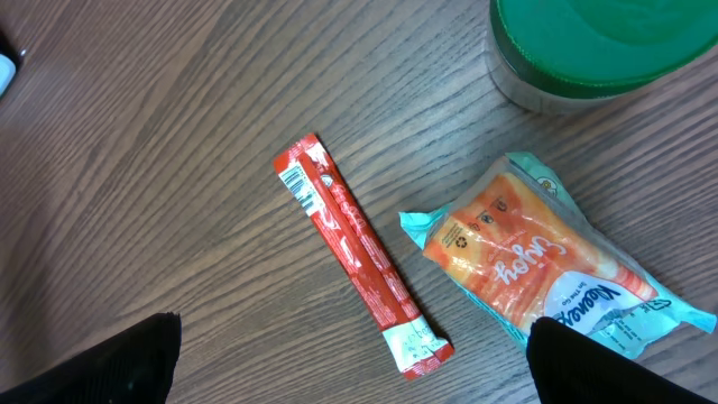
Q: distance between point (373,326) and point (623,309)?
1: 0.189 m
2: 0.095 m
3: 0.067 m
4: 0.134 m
4
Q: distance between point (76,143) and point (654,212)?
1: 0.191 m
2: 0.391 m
2
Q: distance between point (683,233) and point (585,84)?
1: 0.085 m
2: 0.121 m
2
